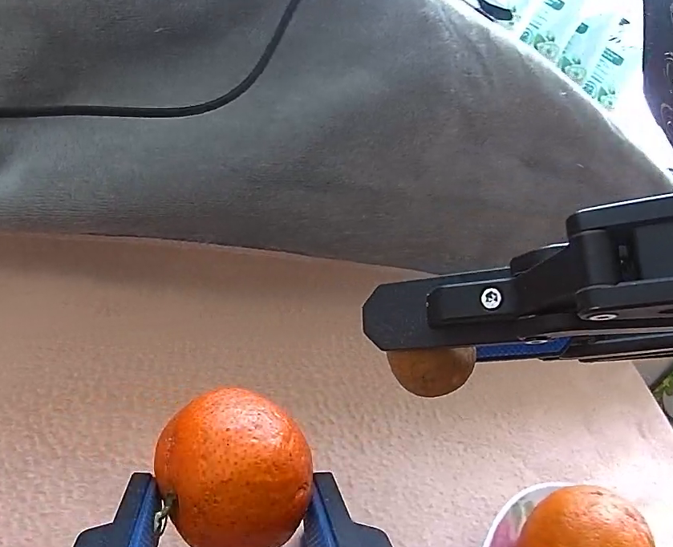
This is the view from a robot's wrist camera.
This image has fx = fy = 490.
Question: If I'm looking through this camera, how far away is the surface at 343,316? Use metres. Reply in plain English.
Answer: The depth is 0.288 meters.

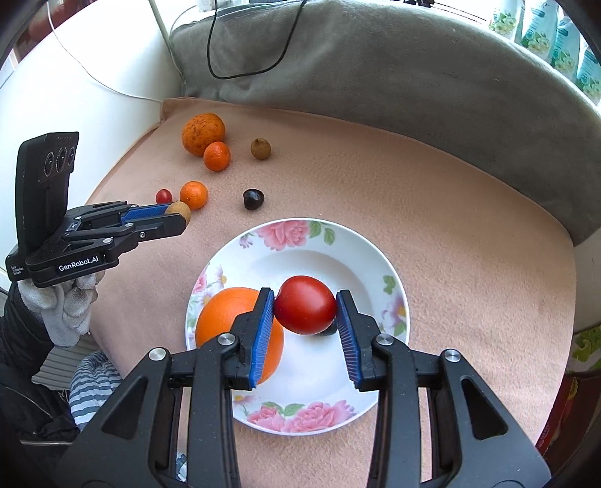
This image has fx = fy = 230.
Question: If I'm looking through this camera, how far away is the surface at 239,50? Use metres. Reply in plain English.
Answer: The depth is 0.256 meters.

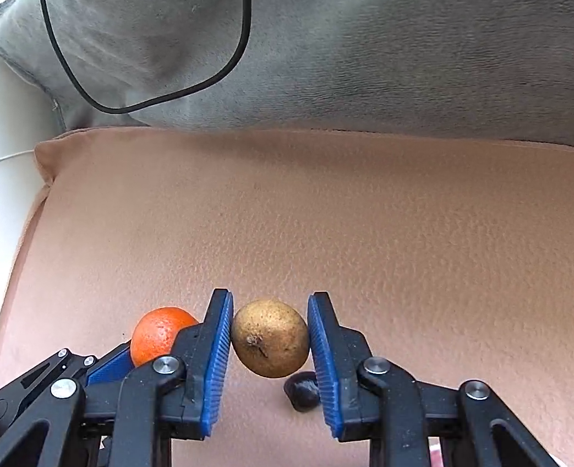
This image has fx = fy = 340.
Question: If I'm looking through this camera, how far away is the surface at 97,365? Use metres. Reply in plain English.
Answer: The depth is 0.151 meters.

